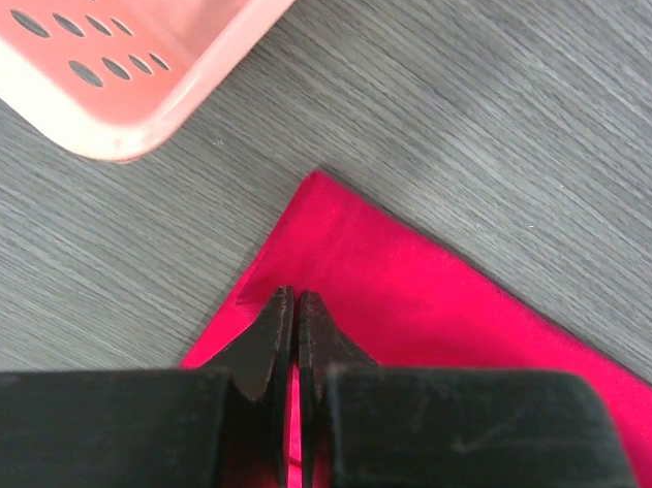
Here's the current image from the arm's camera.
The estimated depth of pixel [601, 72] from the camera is 6.6 in.
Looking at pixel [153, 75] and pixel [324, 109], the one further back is pixel [324, 109].
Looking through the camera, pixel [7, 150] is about 6.7 in away.
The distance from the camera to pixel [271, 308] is 4.8 in.
